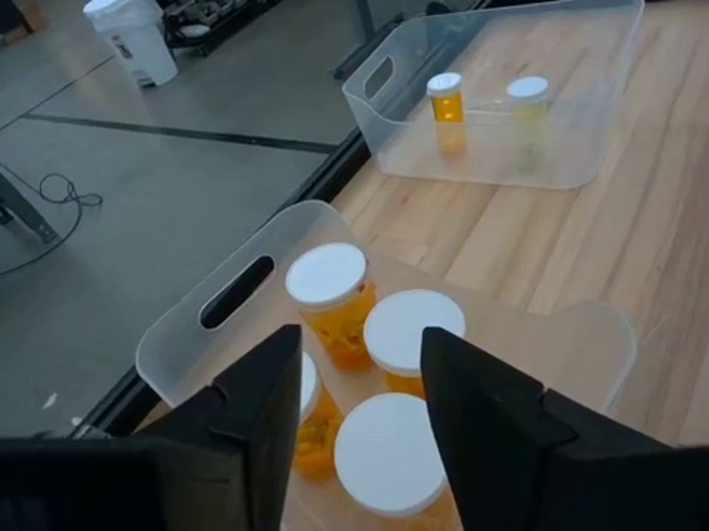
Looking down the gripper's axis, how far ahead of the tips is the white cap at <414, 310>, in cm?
That'd be 11.2 centimetres.
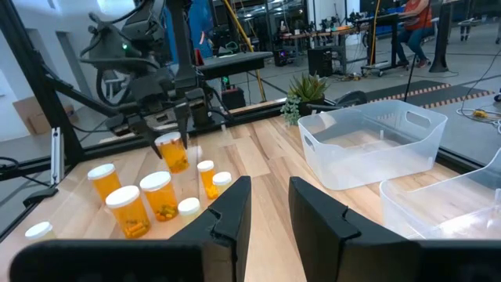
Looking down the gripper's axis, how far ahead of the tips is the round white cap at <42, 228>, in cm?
That'd be 15.9 centimetres.
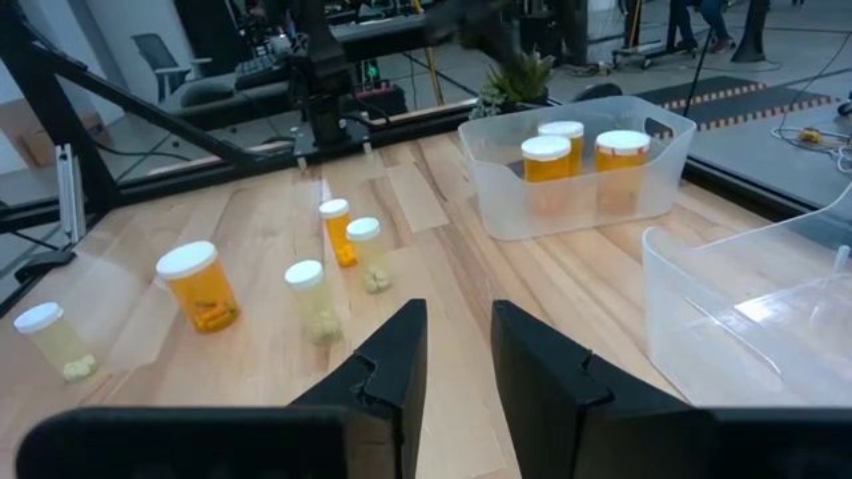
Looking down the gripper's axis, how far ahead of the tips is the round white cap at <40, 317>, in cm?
That'd be 16.5 centimetres.
